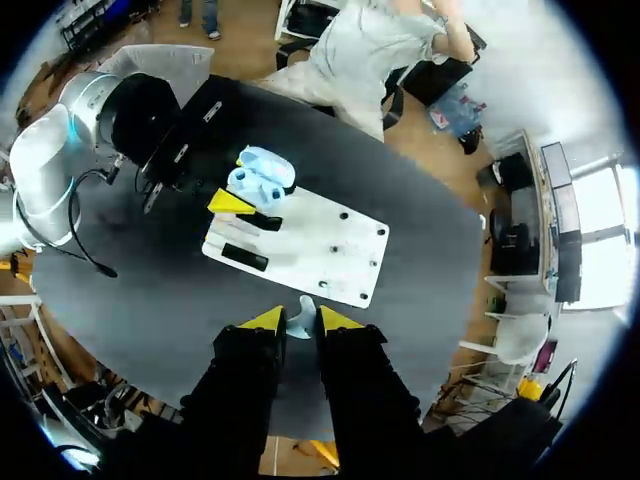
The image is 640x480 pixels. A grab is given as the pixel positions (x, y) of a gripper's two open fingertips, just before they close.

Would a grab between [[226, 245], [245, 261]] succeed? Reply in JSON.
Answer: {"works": false, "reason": "finger_hits_object"}

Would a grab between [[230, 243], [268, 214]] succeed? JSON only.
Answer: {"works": false, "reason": "finger_hits_object"}

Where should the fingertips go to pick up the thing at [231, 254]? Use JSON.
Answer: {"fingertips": [[240, 270], [249, 244]]}

